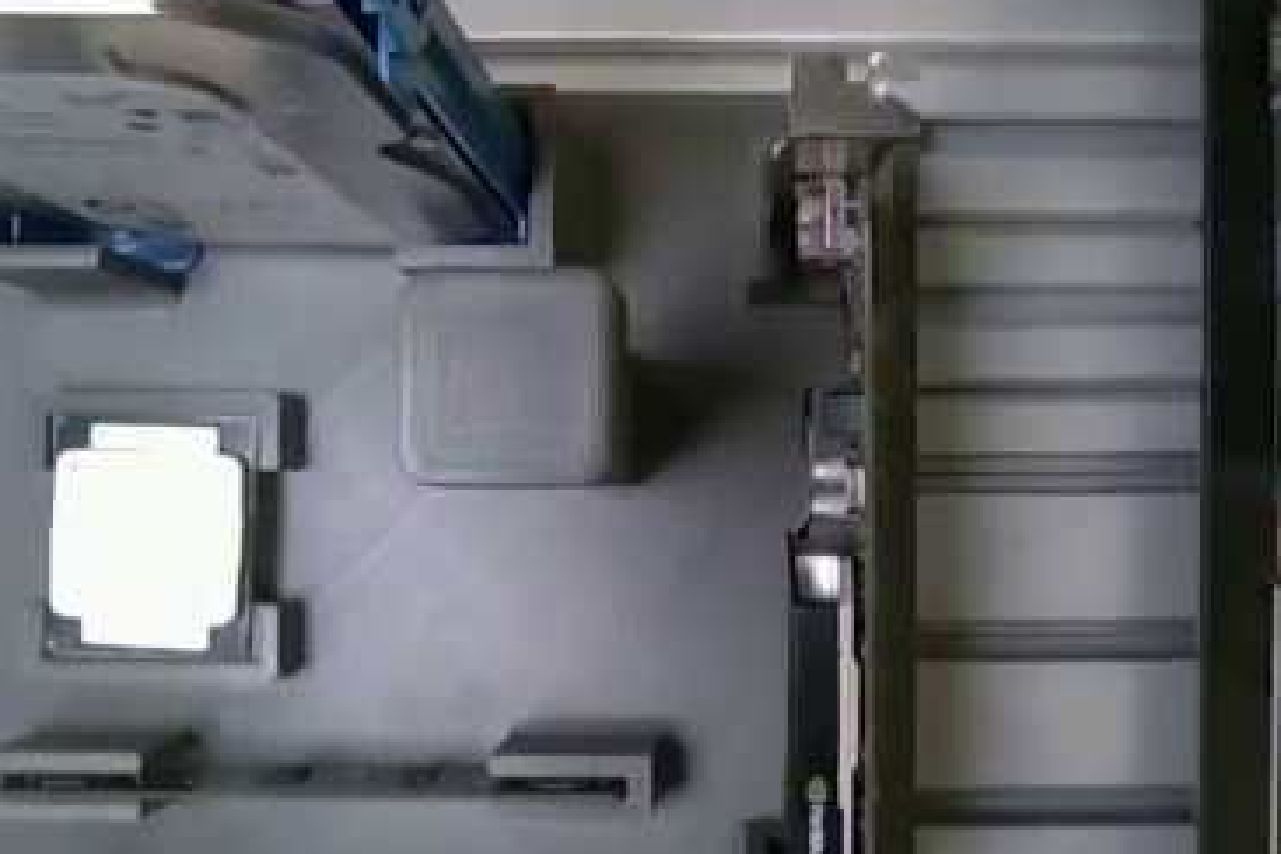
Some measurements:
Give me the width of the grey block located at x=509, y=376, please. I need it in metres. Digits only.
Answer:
0.029
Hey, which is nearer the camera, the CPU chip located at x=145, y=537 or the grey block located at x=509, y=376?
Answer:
grey block
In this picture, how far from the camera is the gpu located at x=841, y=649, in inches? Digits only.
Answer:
9.6
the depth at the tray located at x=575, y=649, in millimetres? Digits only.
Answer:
319
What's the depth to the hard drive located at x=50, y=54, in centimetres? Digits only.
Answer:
18.6
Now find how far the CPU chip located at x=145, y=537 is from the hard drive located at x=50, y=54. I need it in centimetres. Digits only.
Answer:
14.1
